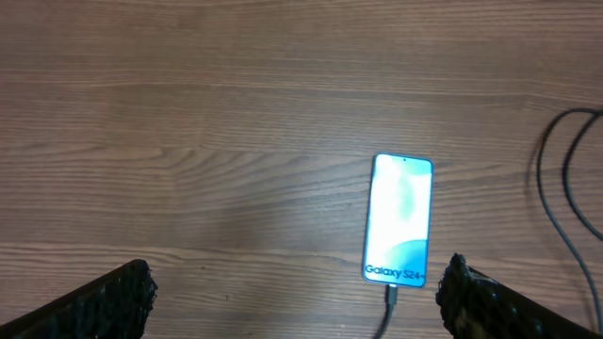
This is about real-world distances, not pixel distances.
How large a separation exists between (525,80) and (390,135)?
0.705 ft

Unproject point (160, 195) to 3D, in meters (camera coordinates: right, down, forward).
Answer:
(-0.177, 0.032, 0.380)

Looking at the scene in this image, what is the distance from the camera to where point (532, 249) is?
0.384 metres

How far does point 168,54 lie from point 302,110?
20.2 centimetres

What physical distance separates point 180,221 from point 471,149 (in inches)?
15.27

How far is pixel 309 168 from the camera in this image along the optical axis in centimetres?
39.3

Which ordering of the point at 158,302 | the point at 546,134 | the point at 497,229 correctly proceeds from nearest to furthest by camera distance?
1. the point at 158,302
2. the point at 497,229
3. the point at 546,134

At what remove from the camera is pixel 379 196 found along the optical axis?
0.381 meters

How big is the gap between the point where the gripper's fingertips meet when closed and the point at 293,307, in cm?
29.6

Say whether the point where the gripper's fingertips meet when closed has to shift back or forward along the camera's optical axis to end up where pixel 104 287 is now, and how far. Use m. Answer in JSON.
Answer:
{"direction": "back", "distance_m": 0.022}

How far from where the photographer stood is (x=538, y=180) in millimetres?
392

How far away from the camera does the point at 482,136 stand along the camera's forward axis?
1.345ft

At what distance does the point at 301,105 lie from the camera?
1.343 feet

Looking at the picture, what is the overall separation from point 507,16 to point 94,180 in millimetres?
616

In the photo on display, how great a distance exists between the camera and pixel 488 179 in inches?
15.70

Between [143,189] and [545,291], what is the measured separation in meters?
0.515

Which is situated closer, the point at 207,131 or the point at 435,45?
the point at 207,131

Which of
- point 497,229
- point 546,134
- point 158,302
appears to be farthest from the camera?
point 546,134

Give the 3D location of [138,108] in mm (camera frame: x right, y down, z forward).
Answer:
(-217, -81, 401)

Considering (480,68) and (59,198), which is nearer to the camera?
(59,198)

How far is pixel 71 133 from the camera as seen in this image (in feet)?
1.286

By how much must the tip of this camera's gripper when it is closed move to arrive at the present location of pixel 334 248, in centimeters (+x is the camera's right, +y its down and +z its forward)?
(4.0, 6.2, 28.0)

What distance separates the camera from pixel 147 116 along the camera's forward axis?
0.400 metres

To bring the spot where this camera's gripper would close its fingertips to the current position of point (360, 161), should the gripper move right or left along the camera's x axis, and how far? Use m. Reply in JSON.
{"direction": "right", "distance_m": 0.076}

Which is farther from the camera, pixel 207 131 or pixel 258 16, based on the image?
pixel 258 16

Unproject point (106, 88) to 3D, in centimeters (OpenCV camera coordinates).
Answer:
(-26.1, -10.8, 40.5)

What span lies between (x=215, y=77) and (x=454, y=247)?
38.1cm
